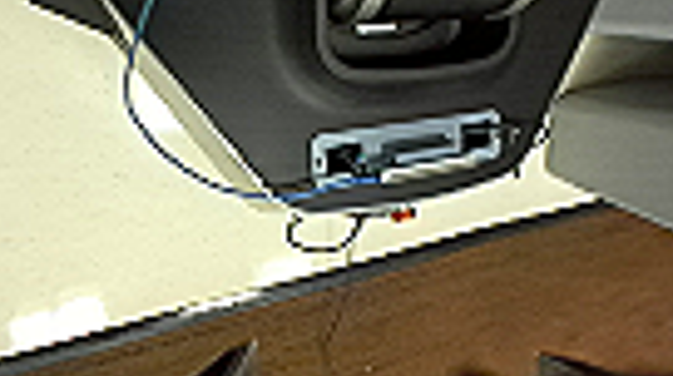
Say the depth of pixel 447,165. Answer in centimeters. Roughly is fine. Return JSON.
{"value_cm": 45}

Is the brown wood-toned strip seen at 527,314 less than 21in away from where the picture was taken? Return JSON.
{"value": false}

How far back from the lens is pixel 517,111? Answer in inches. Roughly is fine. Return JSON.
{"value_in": 20}

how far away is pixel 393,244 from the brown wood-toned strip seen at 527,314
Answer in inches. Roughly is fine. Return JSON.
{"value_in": 19}

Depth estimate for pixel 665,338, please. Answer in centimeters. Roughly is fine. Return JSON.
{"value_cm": 148}

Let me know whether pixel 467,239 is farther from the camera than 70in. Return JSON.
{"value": false}

